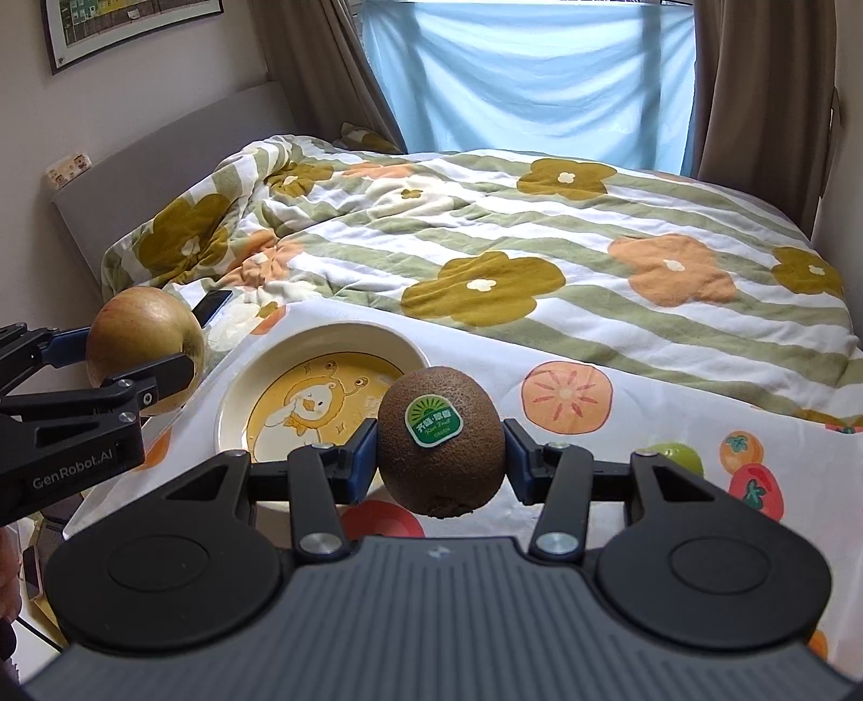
Counting objects from the left edge of the photo, would the apple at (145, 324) be counted before the orange at (564, 398)? -> yes
A time-of-flight sensor at the camera times light round trips. Which gives the shorter round trip: the orange at (564, 398) or the apple? -> the apple
Hit the apple from its right side, as seen in the image: would it move toward the picture's middle? -> no
If you set aside whichever of the orange at (564, 398) and the apple is farther from the camera, is the orange at (564, 398) what remains? -> no
